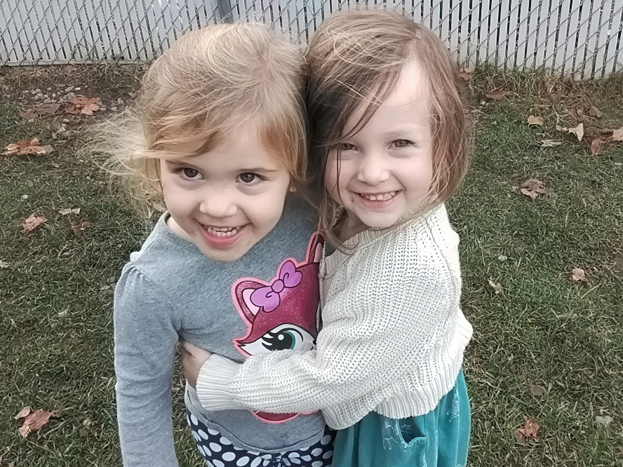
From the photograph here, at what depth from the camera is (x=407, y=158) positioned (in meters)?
1.27

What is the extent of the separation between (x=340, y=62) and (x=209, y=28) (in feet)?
0.89

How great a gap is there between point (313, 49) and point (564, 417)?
2.19 metres

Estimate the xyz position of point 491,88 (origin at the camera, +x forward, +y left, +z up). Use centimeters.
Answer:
(496, -141, 114)

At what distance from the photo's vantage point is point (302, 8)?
16.8ft

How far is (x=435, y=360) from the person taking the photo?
4.67ft

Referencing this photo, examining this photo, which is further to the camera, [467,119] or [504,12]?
[504,12]

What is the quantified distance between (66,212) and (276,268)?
2997 mm

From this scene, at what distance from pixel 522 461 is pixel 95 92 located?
4.31 metres

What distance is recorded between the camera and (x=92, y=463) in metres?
2.75

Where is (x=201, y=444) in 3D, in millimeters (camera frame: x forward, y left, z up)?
(1658, 288, -549)

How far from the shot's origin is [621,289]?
3337mm

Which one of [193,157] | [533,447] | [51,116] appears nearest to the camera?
[193,157]

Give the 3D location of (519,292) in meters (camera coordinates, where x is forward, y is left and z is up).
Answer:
(3.34, -1.10, -0.31)

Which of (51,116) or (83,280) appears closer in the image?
(83,280)

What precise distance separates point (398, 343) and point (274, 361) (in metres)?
0.28

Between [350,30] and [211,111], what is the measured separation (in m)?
0.36

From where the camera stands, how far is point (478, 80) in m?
5.04

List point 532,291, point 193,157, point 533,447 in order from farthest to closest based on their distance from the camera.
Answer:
point 532,291 > point 533,447 > point 193,157

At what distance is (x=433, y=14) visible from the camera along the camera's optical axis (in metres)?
5.11

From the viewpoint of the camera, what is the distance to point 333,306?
1.36 meters

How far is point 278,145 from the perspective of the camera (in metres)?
1.24

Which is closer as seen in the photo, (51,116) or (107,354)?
(107,354)
